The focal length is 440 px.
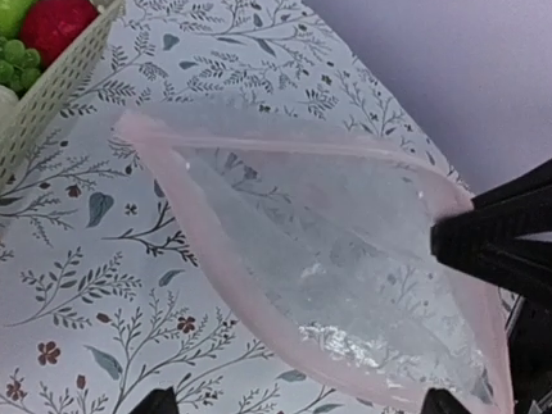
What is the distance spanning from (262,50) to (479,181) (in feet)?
1.257

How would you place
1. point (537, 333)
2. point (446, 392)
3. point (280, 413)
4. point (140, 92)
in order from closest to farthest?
point (446, 392) → point (280, 413) → point (140, 92) → point (537, 333)

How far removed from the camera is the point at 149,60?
0.429 metres

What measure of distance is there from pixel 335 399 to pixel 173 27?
1.400ft

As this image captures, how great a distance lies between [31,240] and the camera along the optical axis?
0.955 feet

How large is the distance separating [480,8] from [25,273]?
612 millimetres

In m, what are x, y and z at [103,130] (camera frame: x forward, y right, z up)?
(0.365, -0.154, 0.067)

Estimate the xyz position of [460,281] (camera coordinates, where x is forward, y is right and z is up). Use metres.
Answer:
(0.147, 0.066, -0.027)

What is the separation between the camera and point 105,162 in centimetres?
35.2

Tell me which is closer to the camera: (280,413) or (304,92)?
(280,413)

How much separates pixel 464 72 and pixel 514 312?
1.132ft

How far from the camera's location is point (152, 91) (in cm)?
41.2

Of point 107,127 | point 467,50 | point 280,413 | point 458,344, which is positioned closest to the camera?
point 458,344

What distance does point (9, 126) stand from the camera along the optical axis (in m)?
0.243

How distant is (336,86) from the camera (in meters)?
0.555

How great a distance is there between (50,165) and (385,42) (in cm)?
52.5

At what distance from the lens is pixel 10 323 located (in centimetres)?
25.6

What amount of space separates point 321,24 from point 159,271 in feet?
1.527

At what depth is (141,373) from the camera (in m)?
0.284

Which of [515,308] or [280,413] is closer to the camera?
[280,413]

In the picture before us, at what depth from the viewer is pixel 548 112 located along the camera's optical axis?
0.511 metres

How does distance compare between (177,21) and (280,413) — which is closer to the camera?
(280,413)

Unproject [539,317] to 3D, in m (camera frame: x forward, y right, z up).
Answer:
(0.449, 0.315, -0.136)
